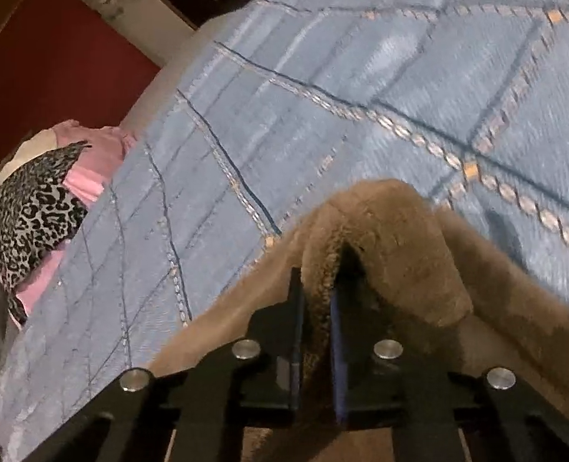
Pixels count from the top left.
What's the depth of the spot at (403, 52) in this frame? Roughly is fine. Approximately 11in.
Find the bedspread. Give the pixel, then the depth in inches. (498, 90), 7in
